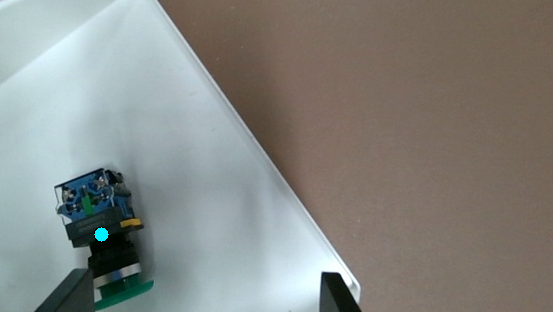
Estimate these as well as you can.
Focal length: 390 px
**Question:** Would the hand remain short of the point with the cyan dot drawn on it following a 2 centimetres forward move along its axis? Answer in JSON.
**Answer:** {"value": true}

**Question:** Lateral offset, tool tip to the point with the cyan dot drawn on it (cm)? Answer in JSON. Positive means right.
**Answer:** {"right_cm": -6.7}

